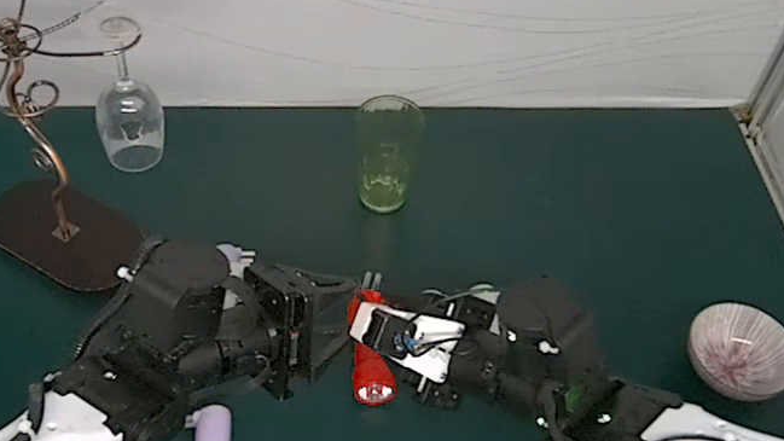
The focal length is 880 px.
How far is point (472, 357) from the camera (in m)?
0.726
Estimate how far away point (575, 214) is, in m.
1.148
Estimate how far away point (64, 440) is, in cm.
56.0
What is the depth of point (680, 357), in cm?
95.9
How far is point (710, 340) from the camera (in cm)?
98.6
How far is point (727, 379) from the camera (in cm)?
96.9
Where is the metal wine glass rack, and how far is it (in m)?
(73, 237), 1.086 m
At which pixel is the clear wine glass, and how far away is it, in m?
(133, 121), 0.914 m
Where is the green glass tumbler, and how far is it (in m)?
(392, 126), 1.069 m
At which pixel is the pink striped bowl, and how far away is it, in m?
(745, 352), 0.984 m
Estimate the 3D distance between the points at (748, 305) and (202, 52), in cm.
73.1
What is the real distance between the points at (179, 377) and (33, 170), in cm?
43.3
